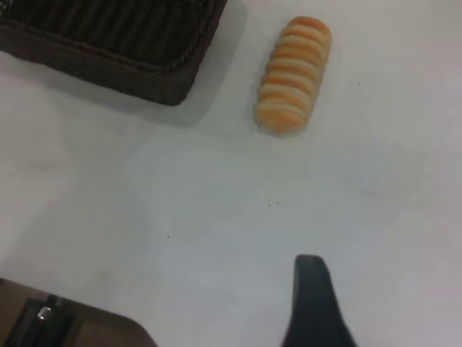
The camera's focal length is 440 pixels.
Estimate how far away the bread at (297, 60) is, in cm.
49.1
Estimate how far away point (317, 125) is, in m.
0.501
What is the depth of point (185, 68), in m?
0.417
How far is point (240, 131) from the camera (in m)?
0.501
